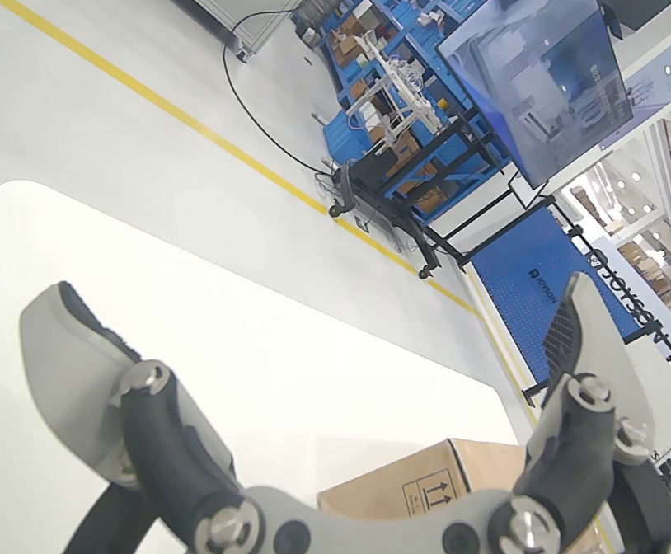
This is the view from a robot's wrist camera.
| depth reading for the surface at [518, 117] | 7.3 feet. |
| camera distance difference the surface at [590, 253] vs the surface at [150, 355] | 9.3 feet. |
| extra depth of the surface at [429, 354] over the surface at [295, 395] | 6.1 feet. |
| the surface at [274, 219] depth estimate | 6.4 feet. |
